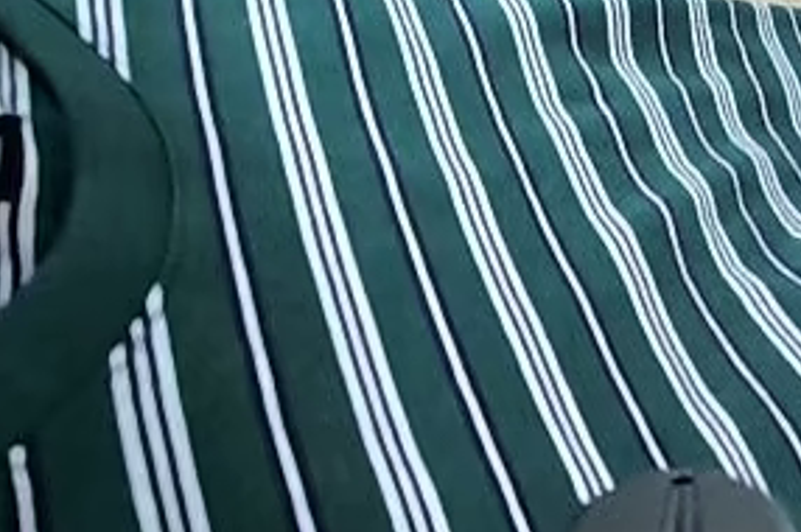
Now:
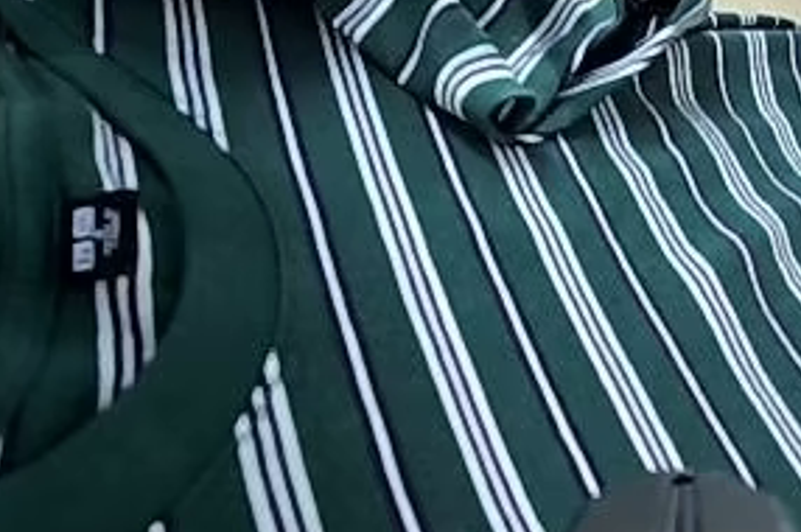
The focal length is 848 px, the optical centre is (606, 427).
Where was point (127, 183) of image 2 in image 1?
[18, 108]
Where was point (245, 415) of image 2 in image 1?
[121, 346]
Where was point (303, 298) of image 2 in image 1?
[195, 235]
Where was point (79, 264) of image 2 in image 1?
out of view
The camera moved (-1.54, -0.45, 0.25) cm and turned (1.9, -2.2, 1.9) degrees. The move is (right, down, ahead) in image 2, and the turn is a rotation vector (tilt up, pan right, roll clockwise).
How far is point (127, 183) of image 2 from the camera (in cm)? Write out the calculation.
Match in image 1: (18, 108)
Lens distortion: small
Without the rotation = (18, 108) rotated by (-1.9, 2.2, -1.9) degrees = (62, 166)
Shift in x = 62 − 127 = -65 px
Pixels from centre = 62 − 606 = -544 px
Depth = (focal length × move right − pixels from centre × move ahead) / shift = (848 × (-1.54) − (-544) × 0.25) / (-65) = (-1305.92 − (-136)) / (-65) = -1169.92 / (-65) = 18.0 cm
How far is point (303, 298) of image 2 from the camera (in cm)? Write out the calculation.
Match in image 1: (195, 235)
Lens distortion: small
Without the rotation = (195, 235) rotated by (-1.9, 2.2, -1.9) degrees = (232, 280)
Shift in x = 232 − 303 = -71 px
Pixels from centre = 232 − 606 = -374 px
Depth = (focal length × move right − pixels from centre × move ahead) / shift = (848 × (-1.54) − (-374) × 0.25) / (-71) = (-1305.92 − (-93.5)) / (-71) = -1212.42 / (-71) = 17.1 cm
